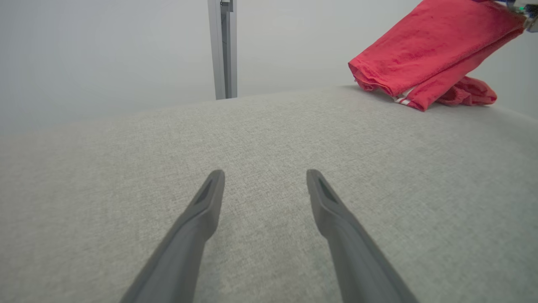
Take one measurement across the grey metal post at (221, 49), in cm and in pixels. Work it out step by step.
Physical size ≈ 6.6 cm
Opposite edges: (211, 49), (236, 49)
Apparent size = 236 - 211 = 25 px
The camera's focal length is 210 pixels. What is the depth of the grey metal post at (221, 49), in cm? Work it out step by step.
Distance from the camera = focal length * physical size / apparent size = 210 * 6.6 / 25 = 55.4 cm
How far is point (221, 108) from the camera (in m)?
0.265
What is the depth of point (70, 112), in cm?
42.4
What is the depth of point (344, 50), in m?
0.702
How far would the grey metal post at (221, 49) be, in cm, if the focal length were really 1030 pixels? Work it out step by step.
Distance from the camera = focal length * physical size / apparent size = 1030 * 6.6 / 25 = 271.9 cm
